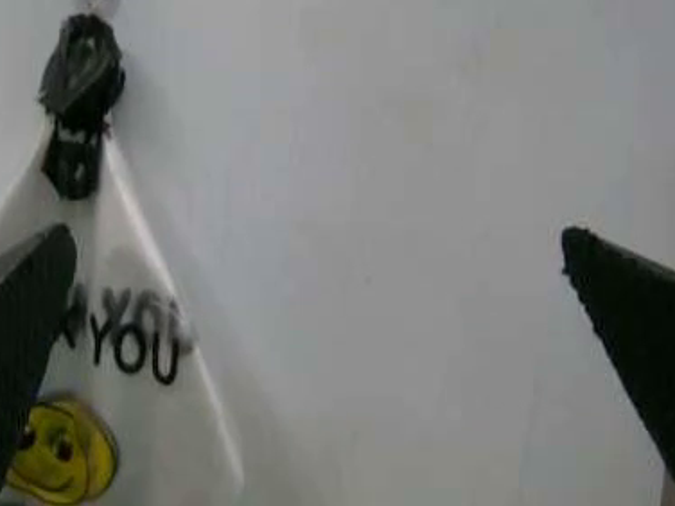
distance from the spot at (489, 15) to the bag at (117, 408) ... 390 mm
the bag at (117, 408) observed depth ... 445 mm
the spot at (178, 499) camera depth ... 440 mm
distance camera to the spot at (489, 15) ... 509 mm
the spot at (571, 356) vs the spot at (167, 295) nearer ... the spot at (167, 295)
